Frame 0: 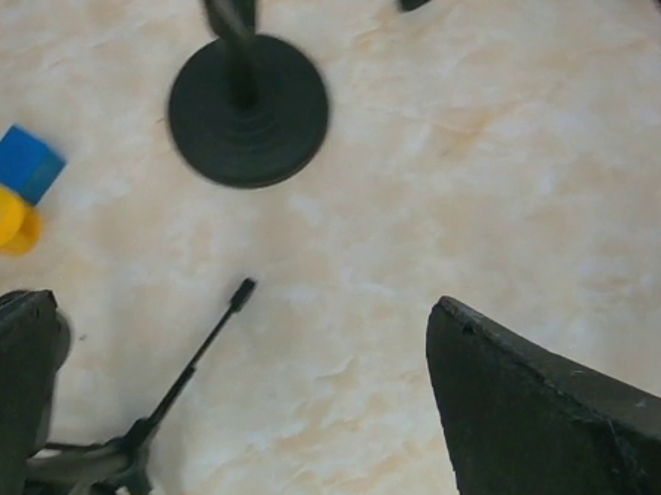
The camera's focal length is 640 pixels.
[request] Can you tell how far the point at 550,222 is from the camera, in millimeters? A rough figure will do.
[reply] The point at 550,222 sits about 422 millimetres away.
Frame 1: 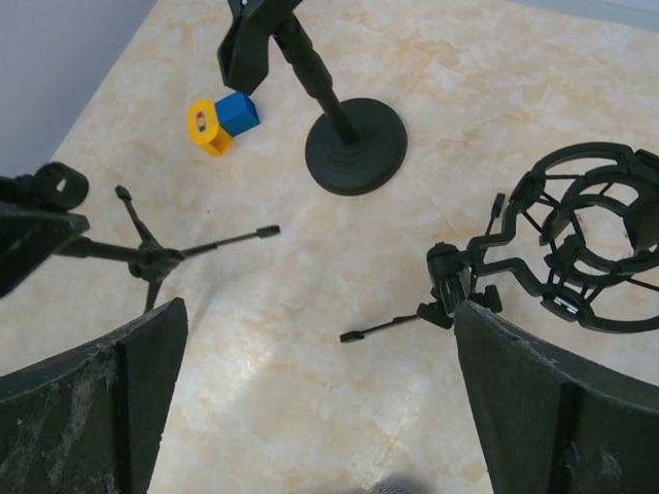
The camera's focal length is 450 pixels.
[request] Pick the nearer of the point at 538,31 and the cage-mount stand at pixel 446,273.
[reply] The cage-mount stand at pixel 446,273, by the look of it.
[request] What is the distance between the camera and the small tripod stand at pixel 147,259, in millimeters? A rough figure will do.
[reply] It's 429 millimetres away.
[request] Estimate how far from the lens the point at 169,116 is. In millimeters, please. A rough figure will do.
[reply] The camera is 588 millimetres from the point at 169,116.
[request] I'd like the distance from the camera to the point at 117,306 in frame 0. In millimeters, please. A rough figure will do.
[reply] The camera is 397 millimetres from the point at 117,306 in frame 0.
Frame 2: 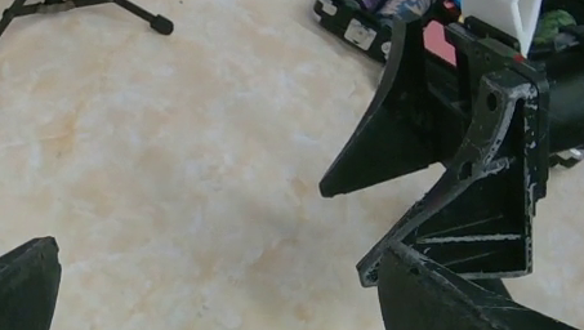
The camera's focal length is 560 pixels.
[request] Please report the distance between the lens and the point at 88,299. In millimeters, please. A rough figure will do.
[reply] Its depth is about 381 millimetres.
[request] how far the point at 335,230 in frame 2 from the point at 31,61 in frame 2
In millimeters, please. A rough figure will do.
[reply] 309 millimetres or so.
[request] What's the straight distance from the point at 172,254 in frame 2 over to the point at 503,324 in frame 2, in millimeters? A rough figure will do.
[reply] 352 millimetres
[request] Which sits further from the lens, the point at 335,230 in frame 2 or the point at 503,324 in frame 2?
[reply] The point at 335,230 in frame 2 is deeper.
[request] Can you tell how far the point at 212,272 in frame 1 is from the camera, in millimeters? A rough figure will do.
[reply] Depth: 495 millimetres.
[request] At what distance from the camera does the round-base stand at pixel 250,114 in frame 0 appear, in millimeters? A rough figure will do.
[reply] Depth: 411 millimetres.
